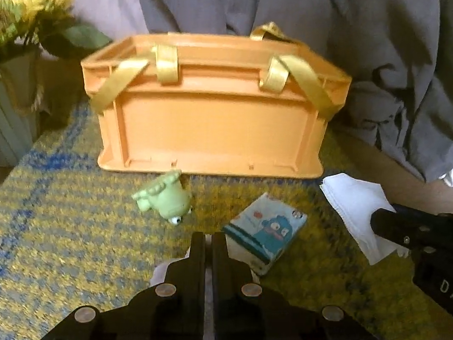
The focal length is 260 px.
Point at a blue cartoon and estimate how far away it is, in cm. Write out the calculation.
Pixel: (265, 232)
Edges: (238, 214), (286, 249)
Apparent size = √((286 - 238)² + (249 - 214)²) = 59 px
True size ≈ 5.3 cm
Distance = focal length × true size / apparent size = 260 × 5.3 / 59 = 23.4 cm
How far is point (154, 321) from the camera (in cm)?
6.3
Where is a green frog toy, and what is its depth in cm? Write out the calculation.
Pixel: (168, 203)
Edges: (153, 180), (181, 220)
Apparent size = √((181 - 153)² + (220 - 180)²) = 49 px
True size ≈ 4.7 cm
Distance = focal length × true size / apparent size = 260 × 4.7 / 49 = 24.9 cm
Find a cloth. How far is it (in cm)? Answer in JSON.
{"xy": [350, 199], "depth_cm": 16.8}
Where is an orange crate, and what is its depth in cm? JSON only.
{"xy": [210, 114], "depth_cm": 27.3}
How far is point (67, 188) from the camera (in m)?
0.282
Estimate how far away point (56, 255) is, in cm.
21.0
